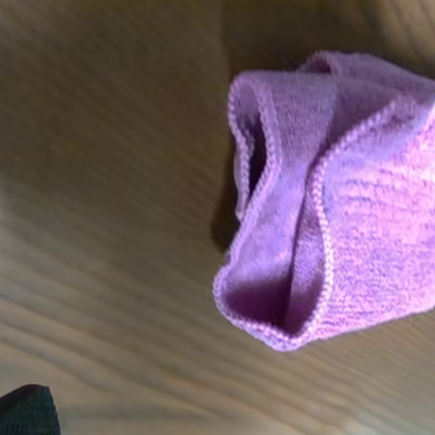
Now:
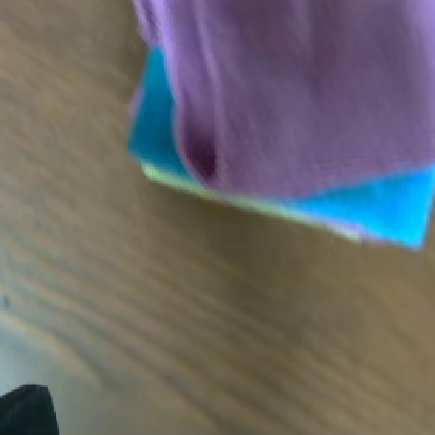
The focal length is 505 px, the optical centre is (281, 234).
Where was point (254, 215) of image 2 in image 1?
out of view
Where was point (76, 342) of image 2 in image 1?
out of view
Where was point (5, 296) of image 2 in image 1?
out of view
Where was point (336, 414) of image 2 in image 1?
[427, 35]
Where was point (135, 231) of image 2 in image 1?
out of view
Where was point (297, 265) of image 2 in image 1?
out of view
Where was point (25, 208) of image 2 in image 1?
out of view
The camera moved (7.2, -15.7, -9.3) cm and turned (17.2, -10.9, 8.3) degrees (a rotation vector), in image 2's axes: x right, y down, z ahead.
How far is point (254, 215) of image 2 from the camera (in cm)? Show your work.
Same point in image 1: out of view, so can't triangulate
Depth: about 31.2 cm
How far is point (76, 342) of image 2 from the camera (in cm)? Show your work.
Same point in image 1: out of view, so can't triangulate
Depth: about 27.0 cm
